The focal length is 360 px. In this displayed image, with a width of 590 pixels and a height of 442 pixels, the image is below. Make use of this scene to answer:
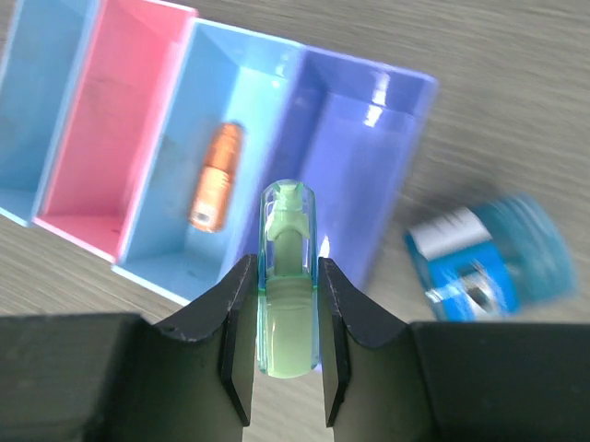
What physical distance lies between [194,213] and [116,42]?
0.13 m

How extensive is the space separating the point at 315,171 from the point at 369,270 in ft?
0.27

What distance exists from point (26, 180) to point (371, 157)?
0.948 feet

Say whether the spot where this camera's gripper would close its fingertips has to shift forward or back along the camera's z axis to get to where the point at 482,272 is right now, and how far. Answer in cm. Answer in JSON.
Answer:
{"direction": "forward", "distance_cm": 3.4}

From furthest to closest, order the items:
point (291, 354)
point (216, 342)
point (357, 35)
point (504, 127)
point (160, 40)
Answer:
point (160, 40) > point (357, 35) > point (504, 127) > point (291, 354) > point (216, 342)

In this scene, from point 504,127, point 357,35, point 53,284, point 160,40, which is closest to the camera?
point 504,127

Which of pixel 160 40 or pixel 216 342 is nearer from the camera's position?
pixel 216 342

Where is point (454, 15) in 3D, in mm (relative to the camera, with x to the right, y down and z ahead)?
(109, -142, 247)

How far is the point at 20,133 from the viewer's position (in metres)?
0.29

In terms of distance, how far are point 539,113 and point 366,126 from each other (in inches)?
4.40

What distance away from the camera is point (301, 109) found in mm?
228

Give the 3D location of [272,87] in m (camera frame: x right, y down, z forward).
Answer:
(-0.019, -0.103, 0.278)

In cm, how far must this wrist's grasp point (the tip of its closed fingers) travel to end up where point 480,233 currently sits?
10.8

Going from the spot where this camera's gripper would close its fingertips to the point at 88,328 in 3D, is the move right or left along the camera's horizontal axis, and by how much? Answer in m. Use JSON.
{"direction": "left", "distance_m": 0.017}

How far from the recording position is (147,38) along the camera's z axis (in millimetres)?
279

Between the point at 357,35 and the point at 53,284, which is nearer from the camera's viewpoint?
the point at 357,35

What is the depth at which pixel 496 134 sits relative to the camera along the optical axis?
240 mm

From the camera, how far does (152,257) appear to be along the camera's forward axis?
260 mm

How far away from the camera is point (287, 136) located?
0.22 m

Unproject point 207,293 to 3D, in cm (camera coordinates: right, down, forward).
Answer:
(-2.5, 2.0, 10.0)

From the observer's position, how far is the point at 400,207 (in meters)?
0.26

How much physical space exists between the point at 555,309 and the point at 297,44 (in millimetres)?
231

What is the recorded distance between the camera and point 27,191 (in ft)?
1.00

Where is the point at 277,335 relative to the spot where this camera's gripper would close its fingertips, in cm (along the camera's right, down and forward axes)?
(-0.5, 3.0, 0.2)

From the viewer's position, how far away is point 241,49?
24.1cm

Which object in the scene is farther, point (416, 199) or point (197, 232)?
point (197, 232)

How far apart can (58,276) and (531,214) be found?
385 mm
